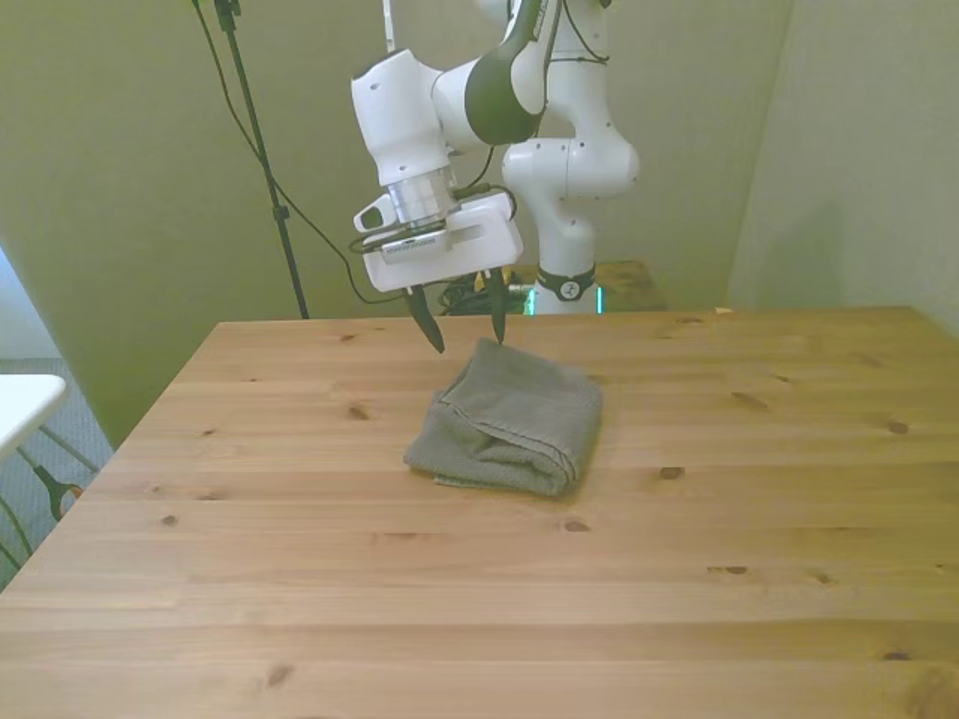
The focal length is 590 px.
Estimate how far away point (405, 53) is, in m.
0.636
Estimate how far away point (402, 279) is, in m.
0.742
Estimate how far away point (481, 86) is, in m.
0.626
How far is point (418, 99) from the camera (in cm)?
64.1
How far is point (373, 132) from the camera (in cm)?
64.5
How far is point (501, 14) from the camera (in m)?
0.771
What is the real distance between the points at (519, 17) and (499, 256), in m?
0.269
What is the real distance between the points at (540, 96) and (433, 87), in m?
0.128
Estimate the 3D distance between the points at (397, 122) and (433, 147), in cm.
4.9
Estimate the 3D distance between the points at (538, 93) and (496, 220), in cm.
14.4
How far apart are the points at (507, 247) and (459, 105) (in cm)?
16.5
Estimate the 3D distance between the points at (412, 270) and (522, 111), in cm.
22.4
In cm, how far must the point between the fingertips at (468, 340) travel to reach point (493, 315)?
6.0
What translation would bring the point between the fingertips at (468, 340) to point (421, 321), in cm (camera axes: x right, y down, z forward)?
-6.0, -2.5, -0.5
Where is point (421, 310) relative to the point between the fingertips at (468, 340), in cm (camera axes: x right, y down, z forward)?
-6.0, -3.8, -1.2
